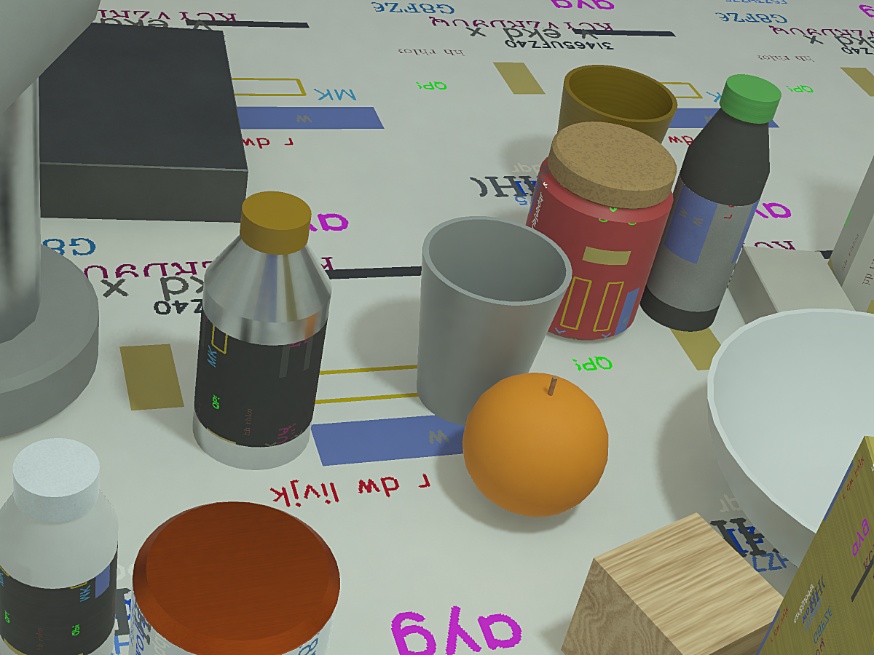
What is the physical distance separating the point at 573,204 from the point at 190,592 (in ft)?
1.17

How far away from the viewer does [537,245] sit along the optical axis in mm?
675

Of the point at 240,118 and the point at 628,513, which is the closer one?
the point at 628,513

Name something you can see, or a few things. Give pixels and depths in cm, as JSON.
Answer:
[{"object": "jar", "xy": [603, 221], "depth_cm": 70.1}]

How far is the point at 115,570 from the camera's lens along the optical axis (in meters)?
0.51

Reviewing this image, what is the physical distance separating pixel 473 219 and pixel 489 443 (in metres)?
0.13

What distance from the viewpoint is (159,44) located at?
87.0cm

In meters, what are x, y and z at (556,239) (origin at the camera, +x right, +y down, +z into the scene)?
(0.064, -0.047, 0.719)

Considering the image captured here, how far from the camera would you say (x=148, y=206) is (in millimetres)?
770

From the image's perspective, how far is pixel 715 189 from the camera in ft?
2.37

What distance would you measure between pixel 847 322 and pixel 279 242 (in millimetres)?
320

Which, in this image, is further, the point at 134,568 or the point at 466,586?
the point at 466,586

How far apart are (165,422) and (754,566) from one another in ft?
0.96

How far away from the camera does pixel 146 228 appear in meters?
0.77

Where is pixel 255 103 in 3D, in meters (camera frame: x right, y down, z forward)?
(-0.123, -0.152, 0.905)

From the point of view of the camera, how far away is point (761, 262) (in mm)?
794

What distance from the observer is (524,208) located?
85.8 cm

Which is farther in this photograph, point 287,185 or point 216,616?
point 287,185
